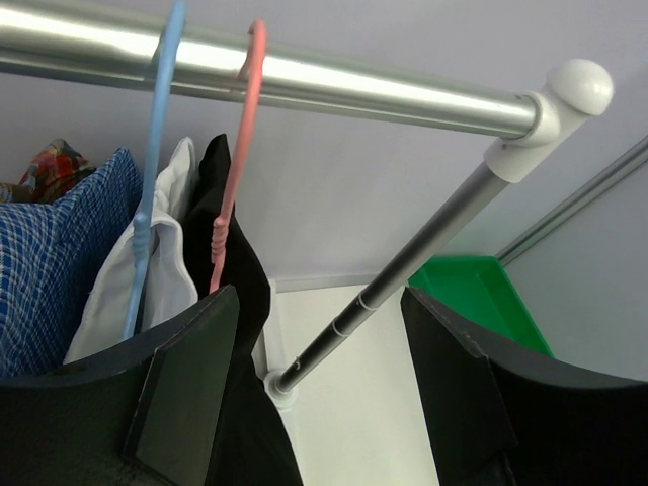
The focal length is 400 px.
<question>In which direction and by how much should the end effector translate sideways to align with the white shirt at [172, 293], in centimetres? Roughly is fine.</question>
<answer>Left 7 cm</answer>
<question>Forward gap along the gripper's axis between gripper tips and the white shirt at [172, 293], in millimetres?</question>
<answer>Approximately 18 mm</answer>
